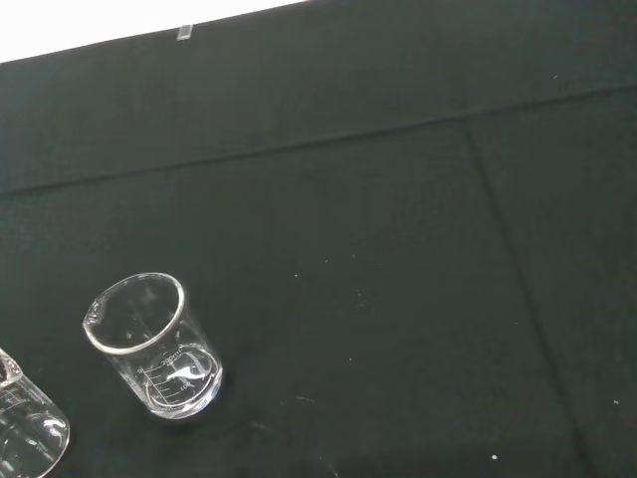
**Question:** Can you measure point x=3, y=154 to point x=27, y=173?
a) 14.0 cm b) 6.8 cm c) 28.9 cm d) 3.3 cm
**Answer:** b)

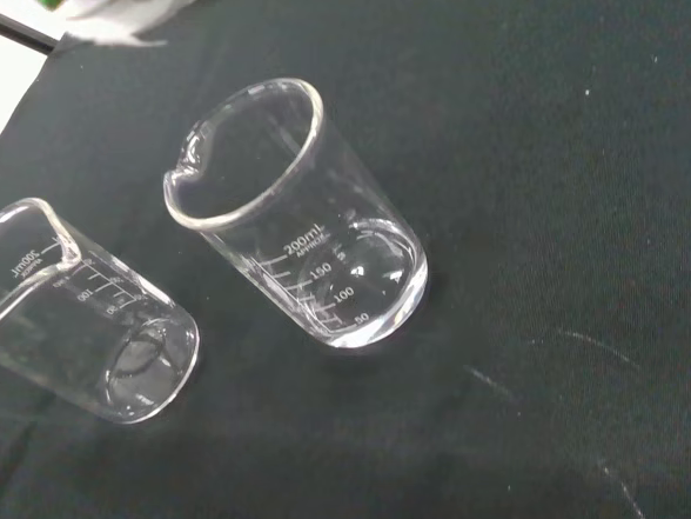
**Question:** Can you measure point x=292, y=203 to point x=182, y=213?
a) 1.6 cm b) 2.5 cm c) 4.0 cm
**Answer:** c)

